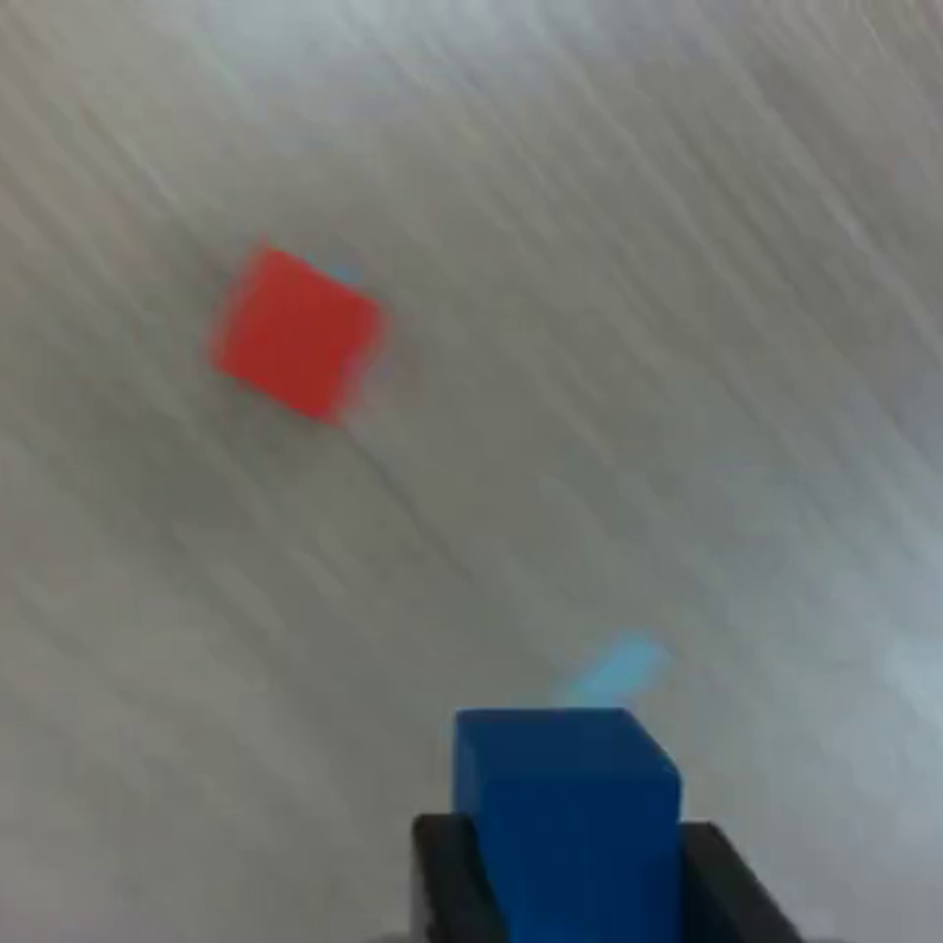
| the red cube at [297, 338] measured width | 3 cm. |
